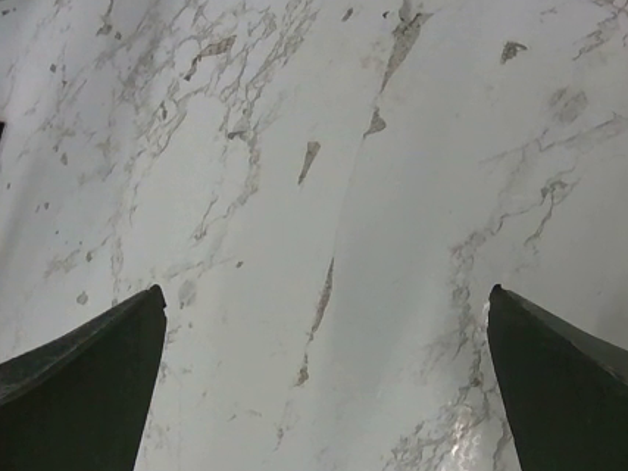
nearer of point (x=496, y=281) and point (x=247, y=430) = Point (x=496, y=281).
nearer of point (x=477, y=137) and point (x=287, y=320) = Point (x=477, y=137).
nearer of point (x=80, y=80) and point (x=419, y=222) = Point (x=419, y=222).
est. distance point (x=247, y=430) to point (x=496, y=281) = 127 millimeters.
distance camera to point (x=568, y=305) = 182 millimeters.
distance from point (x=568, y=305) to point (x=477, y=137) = 70 millimeters.
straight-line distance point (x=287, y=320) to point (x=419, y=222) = 73 millimeters.
